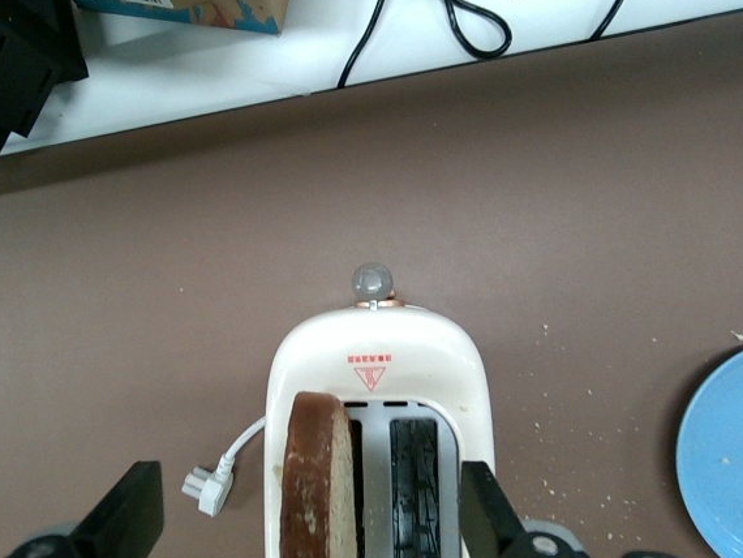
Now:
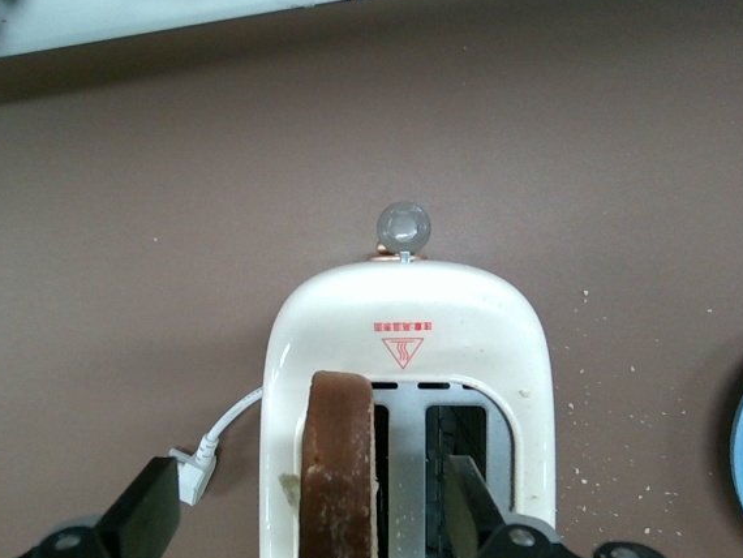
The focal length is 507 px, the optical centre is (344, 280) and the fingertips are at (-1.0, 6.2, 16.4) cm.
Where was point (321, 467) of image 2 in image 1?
[297, 454]
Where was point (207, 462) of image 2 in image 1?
[225, 478]
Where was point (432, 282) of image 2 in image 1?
[391, 323]
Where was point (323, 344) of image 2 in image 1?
[310, 373]
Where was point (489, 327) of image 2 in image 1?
[435, 358]
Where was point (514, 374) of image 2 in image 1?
[455, 394]
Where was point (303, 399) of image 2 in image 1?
[288, 412]
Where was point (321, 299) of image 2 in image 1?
[309, 338]
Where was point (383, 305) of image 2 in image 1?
[355, 342]
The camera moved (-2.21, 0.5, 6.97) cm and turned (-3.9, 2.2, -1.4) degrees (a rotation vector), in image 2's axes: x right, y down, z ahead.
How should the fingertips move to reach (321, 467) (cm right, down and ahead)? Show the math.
Same point in image 1: (297, 454)
Lens distortion: small
Corrected for the turn = (297, 454) rotated by (3.9, -2.2, 1.4) degrees = (275, 416)
Parallax in y = 416 - 467 = -51 px
Pixels from centre = 416 - 280 = 136 px
Depth = (focal length · move down - pixels from centre · move ahead) / parallax = (507 · 0.5 - 136 · 6.97) / (-51) = (253.5 - 947.92) / (-51) = -694.42 / (-51) = 13.6 cm
Right of the camera = (x - centre x) · depth / focal length = (321 - 344) · 13.6 / 507 = -0.6 cm
Down from the camera = (y - centre y) · depth / focal length = (467 - 280) · 13.6 / 507 = 5.0 cm
Offset = (right, down, depth) - fingertips = (-0.6, 5.0, 13.6) - (-1.0, 6.2, 16.4) = (0.4, -1.2, -2.8) cm
If I closed now, would that point be between the fingertips? maybe
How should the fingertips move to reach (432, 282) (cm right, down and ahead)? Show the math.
Same point in image 1: (391, 323)
Lens distortion: small
Corrected for the turn = (391, 323) rotated by (3.9, -2.2, 1.4) degrees = (371, 289)
Parallax in x = 371 - 432 = -61 px
Pixels from centre = 371 - 344 = 27 px
Depth = (focal length · move right - pixels from centre · move ahead) / parallax = (507 · (-2.21) - 27 · 6.97) / (-61) = (-1120.47 - 188.19) / (-61) = -1308.66 / (-61) = 21.5 cm
Right of the camera = (x - centre x) · depth / focal length = (432 - 344) · 21.5 / 507 = 3.7 cm
Down from the camera = (y - centre y) · depth / focal length = (282 - 280) · 21.5 / 507 = 0.1 cm
Offset = (right, down, depth) - fingertips = (3.7, 0.1, 21.5) - (-1.0, 6.2, 16.4) = (4.7, -6.1, 5.1) cm
If I closed now, would that point be between the fingertips? no
